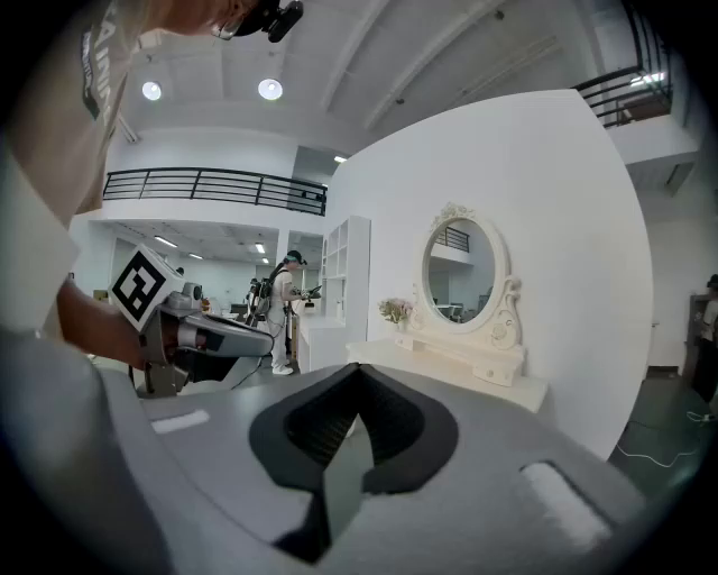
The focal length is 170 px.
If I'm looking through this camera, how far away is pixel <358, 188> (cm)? 209 centimetres.
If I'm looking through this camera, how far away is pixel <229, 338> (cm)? 15 centimetres.
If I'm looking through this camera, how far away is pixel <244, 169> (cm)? 310 centimetres.
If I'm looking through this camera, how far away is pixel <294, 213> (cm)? 333 centimetres.
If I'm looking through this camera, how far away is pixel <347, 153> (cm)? 381 centimetres.
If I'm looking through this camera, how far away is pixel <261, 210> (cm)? 305 centimetres.
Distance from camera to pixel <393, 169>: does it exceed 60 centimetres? Yes.
